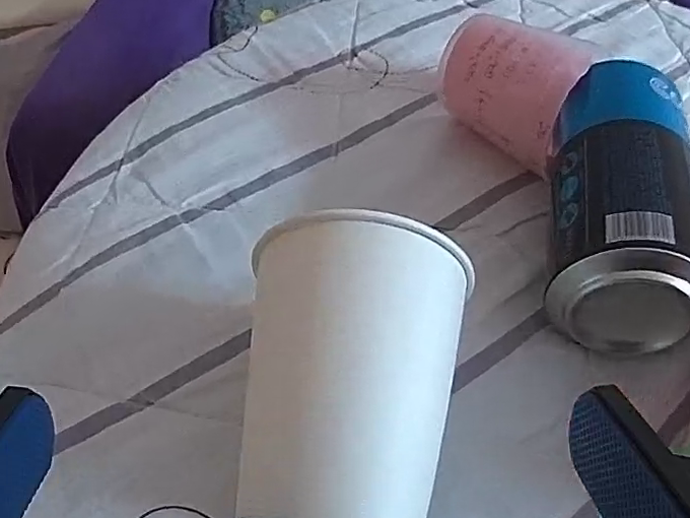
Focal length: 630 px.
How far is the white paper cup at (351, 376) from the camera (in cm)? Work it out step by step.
True size ~ 5.8 cm
Edge pixels: (249, 362), (449, 391)
Apparent size = sqrt((449 - 249)**2 + (391 - 362)**2) = 202 px
Distance = focal length * true size / apparent size = 630 * 5.8 / 202 = 18.1 cm
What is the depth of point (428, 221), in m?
0.267
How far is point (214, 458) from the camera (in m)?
0.199
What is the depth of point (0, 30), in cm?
96.9
